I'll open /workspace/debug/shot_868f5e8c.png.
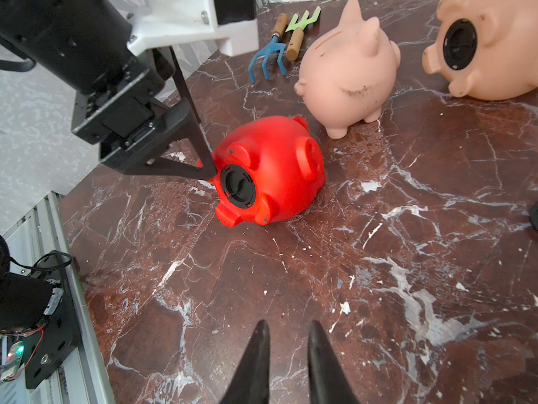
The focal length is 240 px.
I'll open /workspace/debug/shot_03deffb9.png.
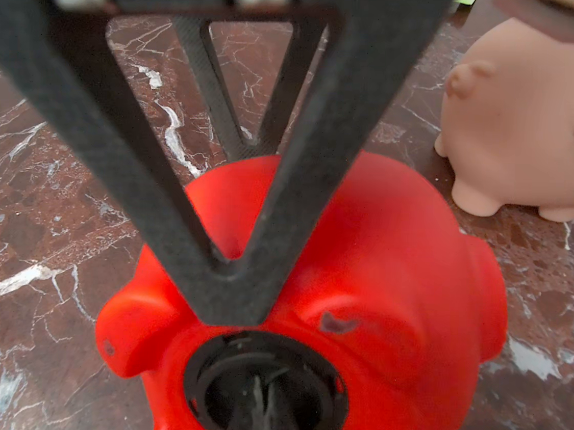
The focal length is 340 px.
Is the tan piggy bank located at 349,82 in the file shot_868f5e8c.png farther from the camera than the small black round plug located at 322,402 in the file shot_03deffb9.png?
Yes.
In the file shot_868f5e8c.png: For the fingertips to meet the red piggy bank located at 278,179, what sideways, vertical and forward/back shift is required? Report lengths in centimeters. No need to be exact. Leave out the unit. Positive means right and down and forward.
[-1, -1, 13]
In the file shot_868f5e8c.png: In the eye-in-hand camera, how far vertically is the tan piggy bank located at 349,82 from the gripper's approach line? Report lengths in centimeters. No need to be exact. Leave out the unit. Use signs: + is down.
-8
